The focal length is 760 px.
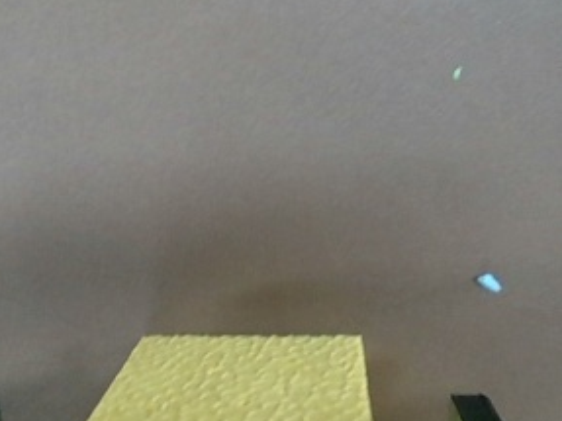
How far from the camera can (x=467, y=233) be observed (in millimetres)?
199

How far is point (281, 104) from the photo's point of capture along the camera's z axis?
19.5 cm

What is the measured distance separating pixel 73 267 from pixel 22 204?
0.071 feet

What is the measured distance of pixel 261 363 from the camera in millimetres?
190

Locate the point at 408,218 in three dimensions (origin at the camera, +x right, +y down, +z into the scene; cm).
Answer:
(3.3, 0.2, 19.9)

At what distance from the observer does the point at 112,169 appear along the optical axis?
0.660ft

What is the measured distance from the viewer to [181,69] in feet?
0.639

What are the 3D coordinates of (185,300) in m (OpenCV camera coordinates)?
(-0.026, 0.024, 0.207)

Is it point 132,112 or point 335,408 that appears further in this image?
point 132,112

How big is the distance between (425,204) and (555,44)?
52mm

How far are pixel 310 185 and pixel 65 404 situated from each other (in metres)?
0.092

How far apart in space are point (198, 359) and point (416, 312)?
5.8 centimetres

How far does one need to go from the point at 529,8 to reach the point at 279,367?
10.8cm

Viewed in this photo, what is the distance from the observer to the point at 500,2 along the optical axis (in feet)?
0.613

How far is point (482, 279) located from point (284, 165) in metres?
0.060

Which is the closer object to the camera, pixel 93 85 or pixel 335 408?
pixel 335 408

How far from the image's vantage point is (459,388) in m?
0.208

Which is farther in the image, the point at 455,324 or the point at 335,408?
the point at 455,324

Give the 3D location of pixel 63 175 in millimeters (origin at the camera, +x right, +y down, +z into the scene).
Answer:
(-58, -10, 202)

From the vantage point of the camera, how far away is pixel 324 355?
193mm

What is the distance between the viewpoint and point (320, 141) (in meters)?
0.196
